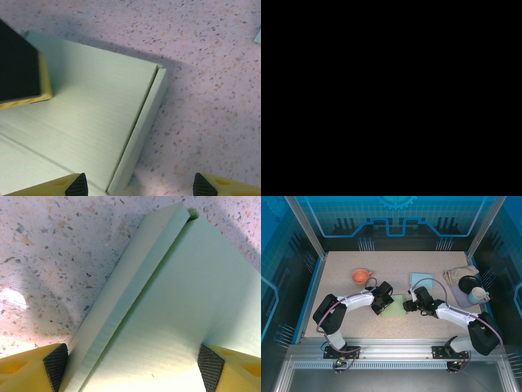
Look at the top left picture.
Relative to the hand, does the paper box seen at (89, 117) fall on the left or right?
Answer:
left
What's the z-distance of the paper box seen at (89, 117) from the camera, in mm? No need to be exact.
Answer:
146
